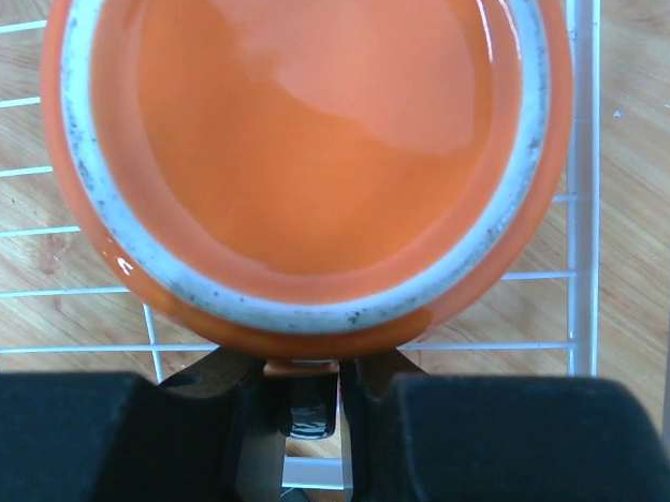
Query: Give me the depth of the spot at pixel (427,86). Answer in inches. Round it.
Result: That's 4in.
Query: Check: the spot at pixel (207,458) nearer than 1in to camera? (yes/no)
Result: No.
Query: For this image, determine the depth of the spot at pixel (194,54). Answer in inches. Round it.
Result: It's roughly 3in from the lens.
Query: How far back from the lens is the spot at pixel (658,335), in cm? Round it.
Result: Depth: 19cm.
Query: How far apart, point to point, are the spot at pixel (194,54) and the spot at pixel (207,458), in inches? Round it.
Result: I get 3in.
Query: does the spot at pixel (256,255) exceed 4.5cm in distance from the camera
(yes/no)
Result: Yes.
